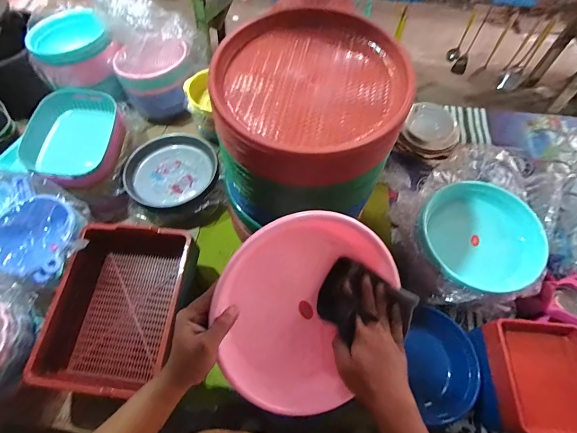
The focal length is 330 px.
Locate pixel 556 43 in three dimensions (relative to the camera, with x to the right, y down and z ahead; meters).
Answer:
(1.434, -0.933, 1.907)

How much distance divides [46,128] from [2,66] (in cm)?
83.2

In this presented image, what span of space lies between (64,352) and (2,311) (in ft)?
0.57

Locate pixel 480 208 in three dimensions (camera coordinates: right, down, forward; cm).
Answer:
(49.1, -2.1, 89.9)

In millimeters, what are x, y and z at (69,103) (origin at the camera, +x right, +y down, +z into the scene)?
(-688, -353, 987)

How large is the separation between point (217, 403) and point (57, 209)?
0.88 meters

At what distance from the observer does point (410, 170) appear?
3.860 feet

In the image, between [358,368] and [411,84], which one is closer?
[358,368]

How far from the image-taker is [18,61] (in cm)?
142.9

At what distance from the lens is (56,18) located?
3.713 ft

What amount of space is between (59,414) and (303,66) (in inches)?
39.15

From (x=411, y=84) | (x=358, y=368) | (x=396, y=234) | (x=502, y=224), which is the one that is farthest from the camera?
(x=396, y=234)

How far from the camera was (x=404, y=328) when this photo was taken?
50.8cm

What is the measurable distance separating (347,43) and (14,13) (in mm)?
1768

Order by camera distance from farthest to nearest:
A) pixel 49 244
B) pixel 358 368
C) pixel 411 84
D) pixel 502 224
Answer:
pixel 502 224
pixel 49 244
pixel 411 84
pixel 358 368

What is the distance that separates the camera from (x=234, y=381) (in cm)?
42.9

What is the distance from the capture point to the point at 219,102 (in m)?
0.61

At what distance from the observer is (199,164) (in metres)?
1.03

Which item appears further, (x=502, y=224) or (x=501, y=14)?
(x=501, y=14)

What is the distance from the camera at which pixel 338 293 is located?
0.52 m

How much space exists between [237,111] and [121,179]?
555 mm

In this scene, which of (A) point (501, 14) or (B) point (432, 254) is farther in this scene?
(A) point (501, 14)

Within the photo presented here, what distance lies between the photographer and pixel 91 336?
78.8 centimetres
